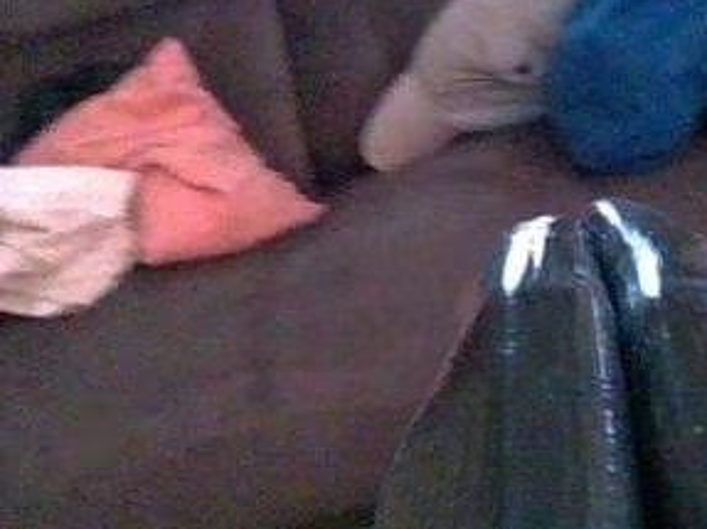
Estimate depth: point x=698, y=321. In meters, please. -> Approximately 0.069 m
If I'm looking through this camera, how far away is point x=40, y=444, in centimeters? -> Approximately 111.8 cm
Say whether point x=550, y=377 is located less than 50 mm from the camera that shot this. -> No
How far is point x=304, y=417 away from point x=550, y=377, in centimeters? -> Approximately 99.0 cm
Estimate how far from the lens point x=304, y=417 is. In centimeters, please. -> Approximately 104.5 cm
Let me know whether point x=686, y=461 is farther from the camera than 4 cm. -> Yes
